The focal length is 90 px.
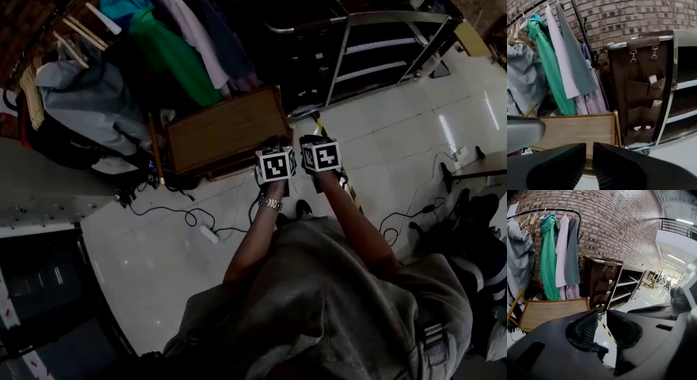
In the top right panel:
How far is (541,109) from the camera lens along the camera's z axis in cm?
96.2

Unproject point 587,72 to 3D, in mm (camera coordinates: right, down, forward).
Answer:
(-74, -122, 483)

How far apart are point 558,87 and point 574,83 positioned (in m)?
0.13

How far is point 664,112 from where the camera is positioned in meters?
0.59

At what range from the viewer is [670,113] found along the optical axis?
2.305 ft

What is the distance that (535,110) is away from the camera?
2.420 feet

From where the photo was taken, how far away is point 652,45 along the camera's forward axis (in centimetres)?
38.2

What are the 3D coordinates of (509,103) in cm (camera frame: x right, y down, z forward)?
(-75.2, 6.8, 53.9)

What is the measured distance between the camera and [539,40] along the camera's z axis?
41.4cm

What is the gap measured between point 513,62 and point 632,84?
3.162 feet

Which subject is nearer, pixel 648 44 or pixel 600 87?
pixel 648 44

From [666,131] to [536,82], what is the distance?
1448 millimetres

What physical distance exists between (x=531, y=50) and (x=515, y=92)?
0.48m

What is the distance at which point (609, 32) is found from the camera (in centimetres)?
77.5

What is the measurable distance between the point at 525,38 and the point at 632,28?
1036 mm

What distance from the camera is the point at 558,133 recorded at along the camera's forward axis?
0.55m

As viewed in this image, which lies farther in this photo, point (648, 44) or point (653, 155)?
point (653, 155)

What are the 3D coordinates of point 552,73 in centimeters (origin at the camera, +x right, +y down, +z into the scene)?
(-29.8, -13.4, 51.2)

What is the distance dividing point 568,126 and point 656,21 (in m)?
1.21

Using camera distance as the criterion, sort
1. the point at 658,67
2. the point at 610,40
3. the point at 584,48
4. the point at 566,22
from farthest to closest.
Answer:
the point at 610,40 > the point at 584,48 > the point at 658,67 > the point at 566,22

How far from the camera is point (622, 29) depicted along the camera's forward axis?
0.76 meters

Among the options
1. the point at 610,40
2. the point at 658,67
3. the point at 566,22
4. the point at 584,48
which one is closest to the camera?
the point at 566,22

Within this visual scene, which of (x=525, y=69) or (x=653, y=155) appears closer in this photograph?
(x=525, y=69)
